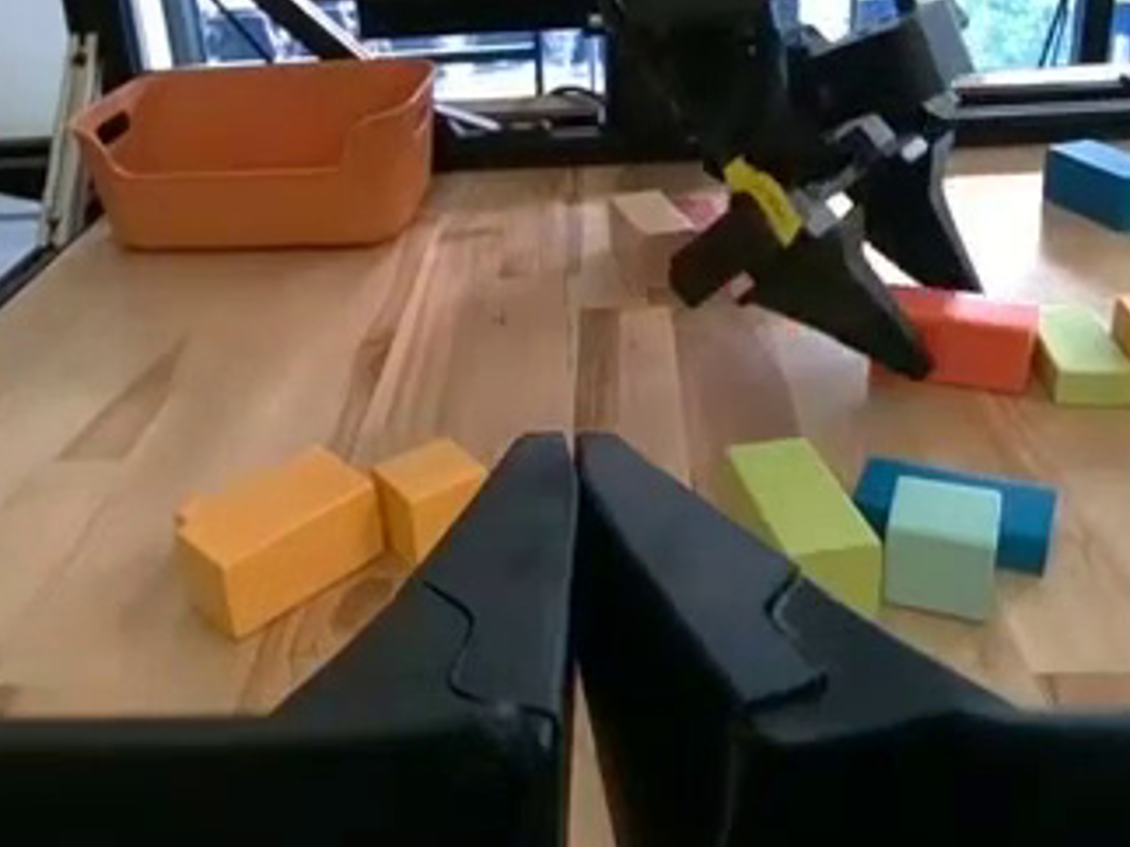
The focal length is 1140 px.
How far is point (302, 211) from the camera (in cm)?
63.4
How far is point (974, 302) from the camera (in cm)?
45.9
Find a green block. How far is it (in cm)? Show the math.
Location: (795, 512)
Edges: (739, 447), (880, 588)
Span in pixels = sqrt((880 - 739)**2 + (588 - 447)**2) = 199 px
Physical span ~ 6.2 cm
Distance from the camera = focal length * physical span / span in pixels = 1140 * 6.2 / 199 = 35.5 cm
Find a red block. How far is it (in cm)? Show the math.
Location: (977, 330)
Edges: (955, 382), (968, 295)
Span in pixels = sqrt((968 - 955)**2 + (382 - 295)**2) = 88 px
Physical span ~ 3.5 cm
Distance from the camera = focal length * physical span / span in pixels = 1140 * 3.5 / 88 = 45.3 cm
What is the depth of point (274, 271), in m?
0.623
